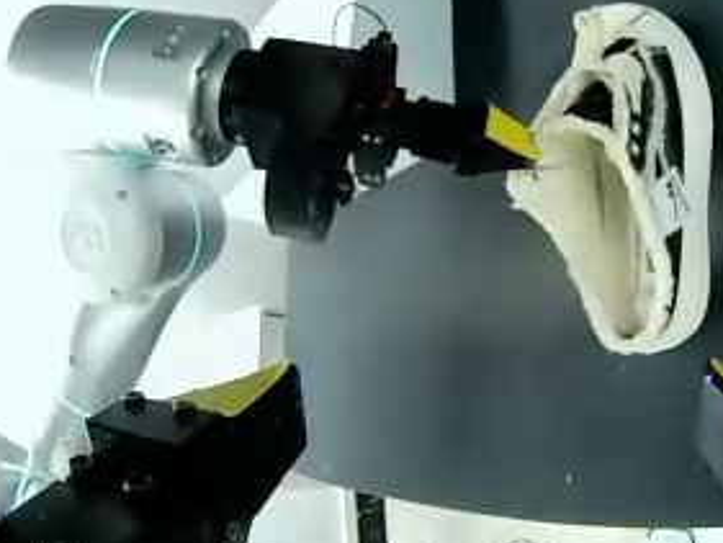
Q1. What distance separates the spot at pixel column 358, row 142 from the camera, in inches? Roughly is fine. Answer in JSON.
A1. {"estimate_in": 12}

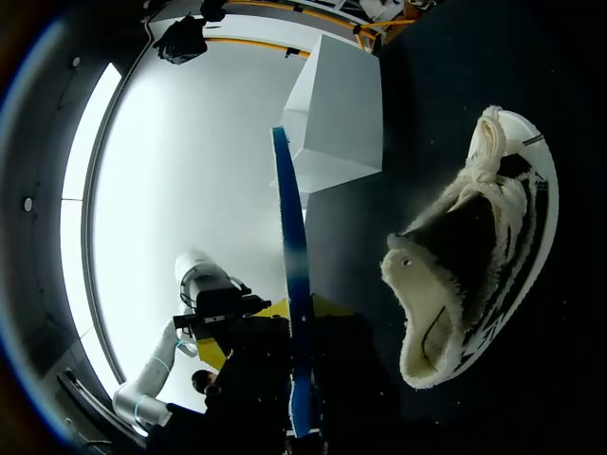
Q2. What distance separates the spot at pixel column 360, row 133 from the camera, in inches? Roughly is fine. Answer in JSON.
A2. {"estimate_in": 12}

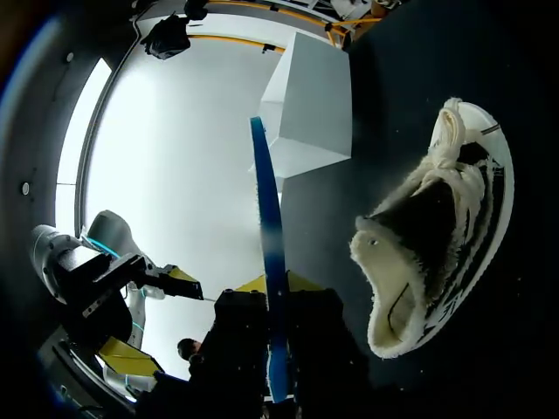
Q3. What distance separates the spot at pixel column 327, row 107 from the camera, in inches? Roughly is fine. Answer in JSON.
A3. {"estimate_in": 12}

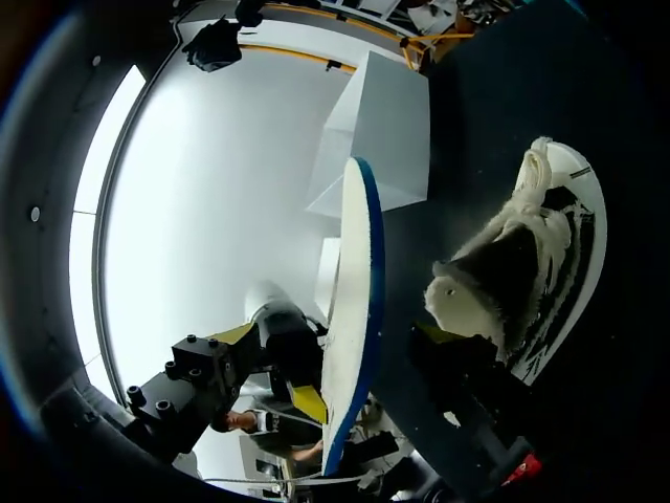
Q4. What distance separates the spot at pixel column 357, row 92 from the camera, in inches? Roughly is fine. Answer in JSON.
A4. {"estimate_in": 17}

